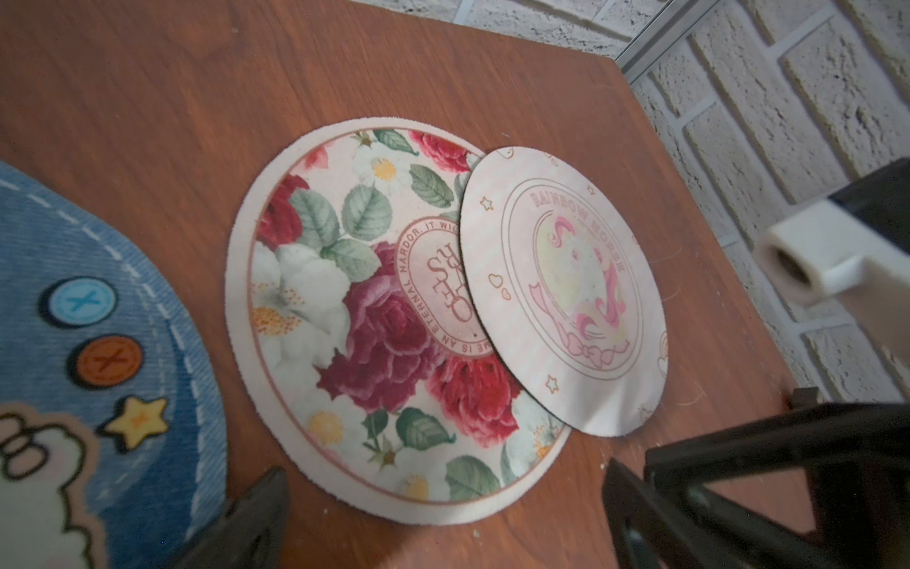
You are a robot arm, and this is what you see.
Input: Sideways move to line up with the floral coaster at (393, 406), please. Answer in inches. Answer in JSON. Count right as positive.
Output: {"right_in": -0.8}
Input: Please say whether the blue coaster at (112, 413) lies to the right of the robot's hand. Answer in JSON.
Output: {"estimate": false}
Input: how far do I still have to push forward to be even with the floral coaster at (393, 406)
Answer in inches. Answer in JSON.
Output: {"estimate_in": 1.1}
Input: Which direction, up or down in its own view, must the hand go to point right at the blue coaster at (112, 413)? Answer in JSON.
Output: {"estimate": "up"}
